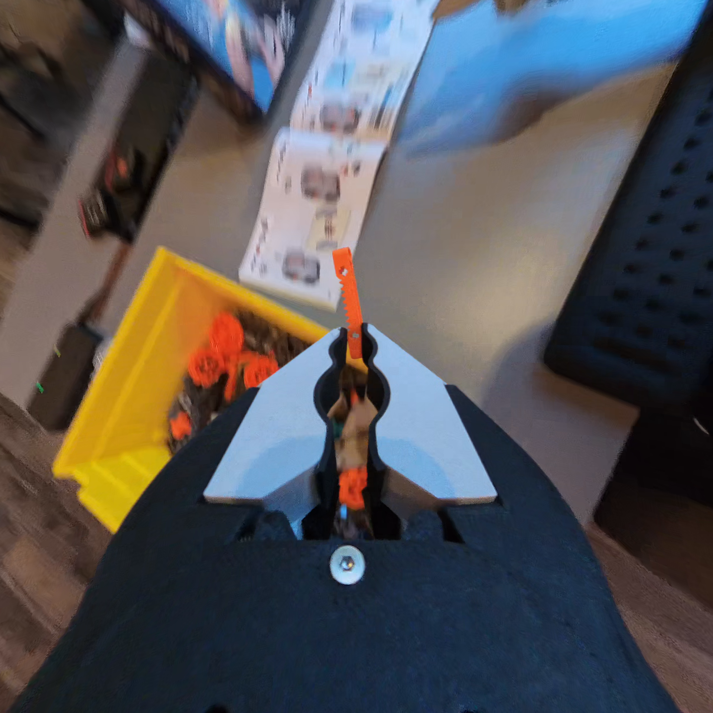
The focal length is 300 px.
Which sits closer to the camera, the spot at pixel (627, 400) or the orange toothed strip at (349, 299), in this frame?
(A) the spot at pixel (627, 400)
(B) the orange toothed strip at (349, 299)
(B)

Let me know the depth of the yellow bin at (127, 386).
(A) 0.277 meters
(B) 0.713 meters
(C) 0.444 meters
(A)

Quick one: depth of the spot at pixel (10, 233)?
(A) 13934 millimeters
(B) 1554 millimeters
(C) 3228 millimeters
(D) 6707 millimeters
(B)

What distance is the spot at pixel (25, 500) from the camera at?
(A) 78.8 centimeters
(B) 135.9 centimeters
(B)

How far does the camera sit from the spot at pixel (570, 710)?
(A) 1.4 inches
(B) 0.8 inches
(A)

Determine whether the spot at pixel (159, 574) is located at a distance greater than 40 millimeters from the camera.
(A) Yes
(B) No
(A)

